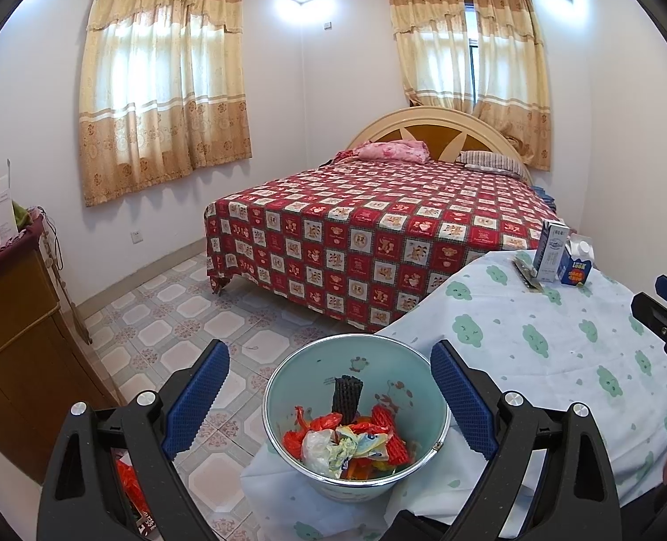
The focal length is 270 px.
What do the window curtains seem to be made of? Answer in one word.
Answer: Fabric
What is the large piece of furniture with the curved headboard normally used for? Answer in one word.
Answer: Sleeping
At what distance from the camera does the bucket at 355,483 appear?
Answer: 19 centimeters
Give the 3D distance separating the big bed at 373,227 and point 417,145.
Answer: 185 centimeters
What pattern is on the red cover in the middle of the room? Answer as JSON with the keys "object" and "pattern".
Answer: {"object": "red cover", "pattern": "checked squares"}
